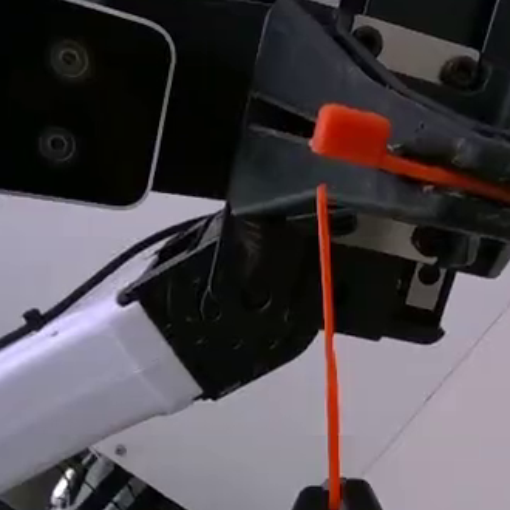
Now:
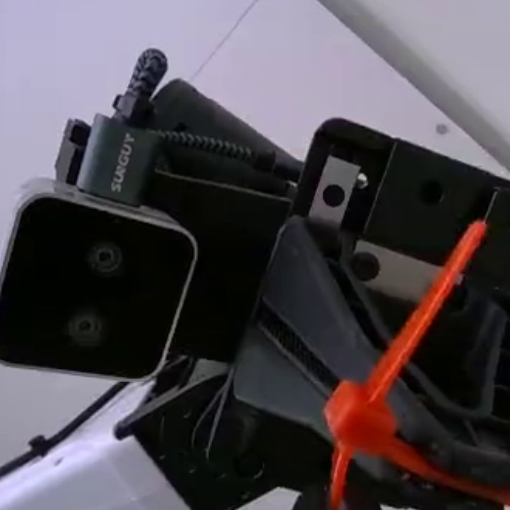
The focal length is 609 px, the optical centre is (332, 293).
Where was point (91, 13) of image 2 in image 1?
out of view
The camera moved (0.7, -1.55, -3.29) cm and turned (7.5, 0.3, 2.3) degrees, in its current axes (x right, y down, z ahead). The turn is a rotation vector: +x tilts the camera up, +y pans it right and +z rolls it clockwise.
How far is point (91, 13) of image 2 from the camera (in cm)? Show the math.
Match in image 1: out of view, so can't triangulate
Depth by eye ≈ 76.3 cm
